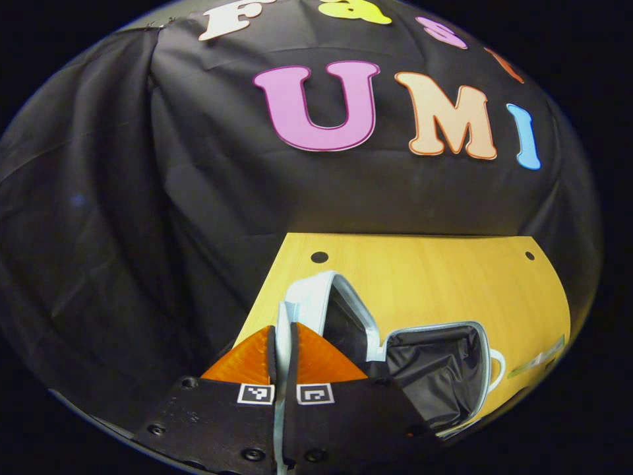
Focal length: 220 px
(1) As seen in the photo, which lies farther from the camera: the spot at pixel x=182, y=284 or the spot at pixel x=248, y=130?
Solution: My answer is the spot at pixel x=182, y=284.
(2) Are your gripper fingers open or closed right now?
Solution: Closed, or nearly so.
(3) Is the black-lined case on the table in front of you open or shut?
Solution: It is open.
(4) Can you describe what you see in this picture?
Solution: My orange-tipped gripper is at a pale-edged, black-lined case on a wooden table, with a black cloth behind it carrying colourful letters.
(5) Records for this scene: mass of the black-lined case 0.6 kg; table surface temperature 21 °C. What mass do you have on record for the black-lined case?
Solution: The recorded mass of the case is 0.6 kg.
